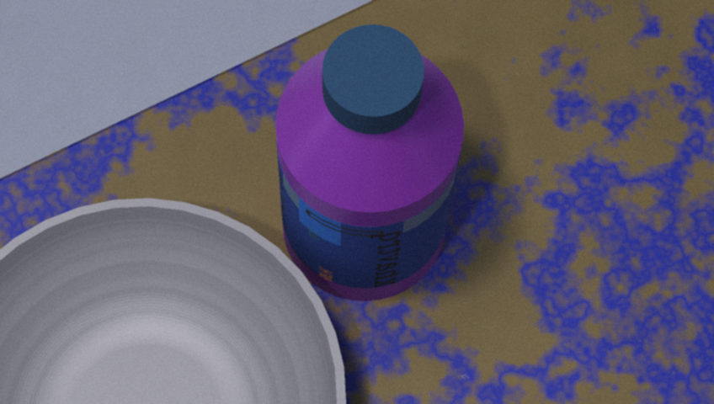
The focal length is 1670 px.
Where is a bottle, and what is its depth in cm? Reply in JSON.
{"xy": [367, 163], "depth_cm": 50.7}
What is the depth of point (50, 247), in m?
0.575
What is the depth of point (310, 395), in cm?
56.7
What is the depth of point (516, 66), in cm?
63.6
